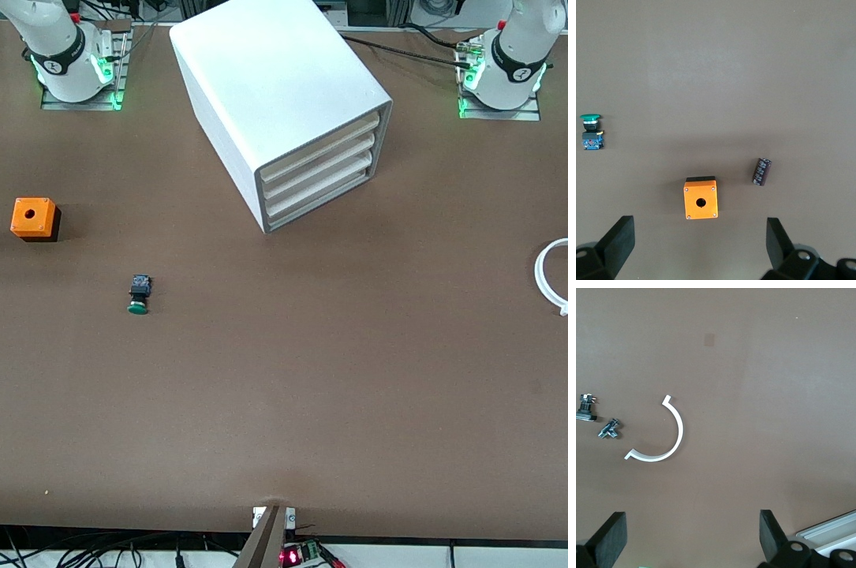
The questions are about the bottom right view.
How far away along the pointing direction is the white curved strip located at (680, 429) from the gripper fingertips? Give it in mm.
405

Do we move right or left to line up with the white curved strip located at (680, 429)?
left

